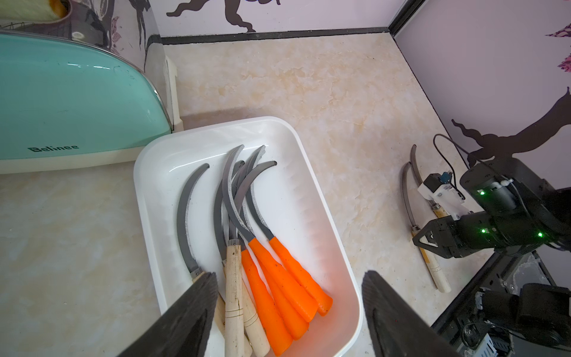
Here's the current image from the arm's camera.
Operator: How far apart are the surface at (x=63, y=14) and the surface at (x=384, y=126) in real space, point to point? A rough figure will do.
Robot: 59 centimeters.
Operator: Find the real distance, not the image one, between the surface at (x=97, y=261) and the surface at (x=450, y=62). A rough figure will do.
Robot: 96 centimeters.
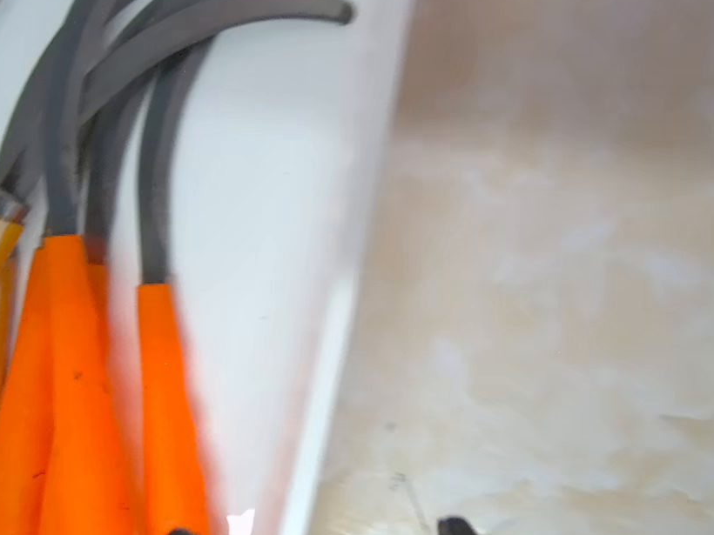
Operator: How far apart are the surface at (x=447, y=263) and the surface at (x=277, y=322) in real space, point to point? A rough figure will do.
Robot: 7 centimeters.
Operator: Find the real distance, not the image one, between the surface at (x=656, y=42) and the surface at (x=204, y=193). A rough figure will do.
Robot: 19 centimeters.
